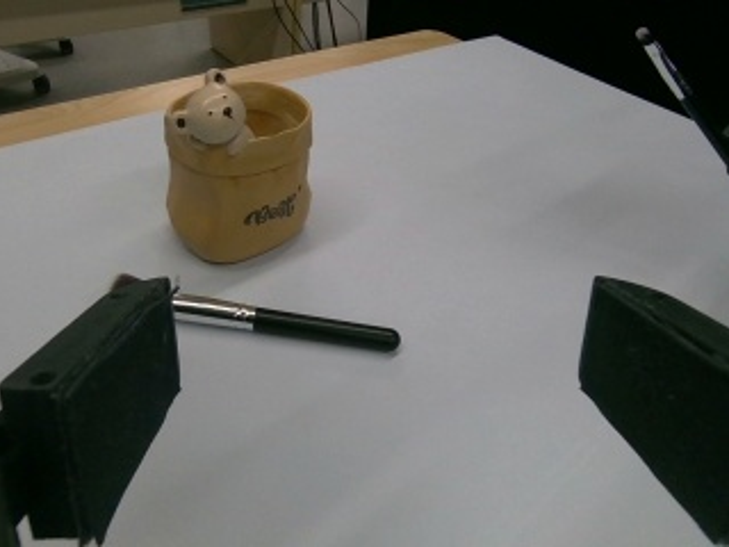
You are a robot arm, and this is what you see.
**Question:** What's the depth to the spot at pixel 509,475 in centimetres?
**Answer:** Approx. 21.5cm.

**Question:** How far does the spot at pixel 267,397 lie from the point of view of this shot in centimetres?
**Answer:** Approx. 22.5cm.

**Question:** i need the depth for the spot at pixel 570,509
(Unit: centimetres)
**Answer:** Approx. 20.8cm.

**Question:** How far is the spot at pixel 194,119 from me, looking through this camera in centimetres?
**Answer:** Approx. 21.5cm.

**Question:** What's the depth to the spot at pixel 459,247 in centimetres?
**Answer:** Approx. 32.3cm.

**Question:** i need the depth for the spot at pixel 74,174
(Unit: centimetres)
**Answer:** Approx. 32.7cm.

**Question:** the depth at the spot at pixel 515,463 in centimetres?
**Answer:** Approx. 21.9cm.

